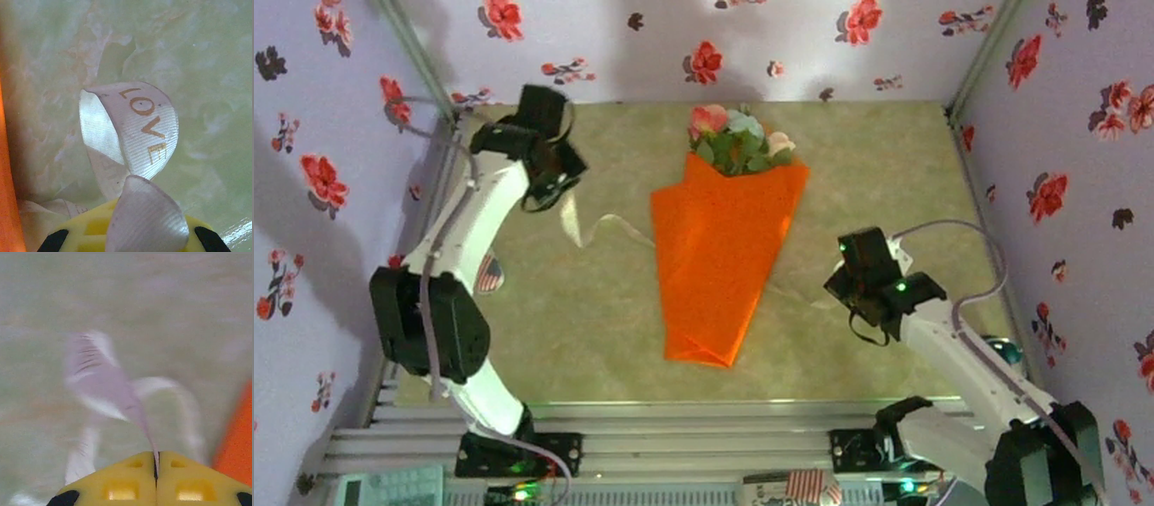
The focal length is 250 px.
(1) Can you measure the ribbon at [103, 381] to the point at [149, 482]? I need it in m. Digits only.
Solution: 0.202
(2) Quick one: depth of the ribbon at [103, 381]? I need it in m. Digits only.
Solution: 0.268
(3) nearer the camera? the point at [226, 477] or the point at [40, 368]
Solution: point at [226, 477]
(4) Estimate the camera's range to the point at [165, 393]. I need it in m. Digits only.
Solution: 0.280
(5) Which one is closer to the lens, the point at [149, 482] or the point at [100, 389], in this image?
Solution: point at [149, 482]
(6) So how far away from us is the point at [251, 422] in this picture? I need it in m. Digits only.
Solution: 0.289
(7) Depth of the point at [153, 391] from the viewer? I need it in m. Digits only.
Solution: 0.277
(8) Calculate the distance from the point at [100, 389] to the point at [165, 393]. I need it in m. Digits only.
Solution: 0.073
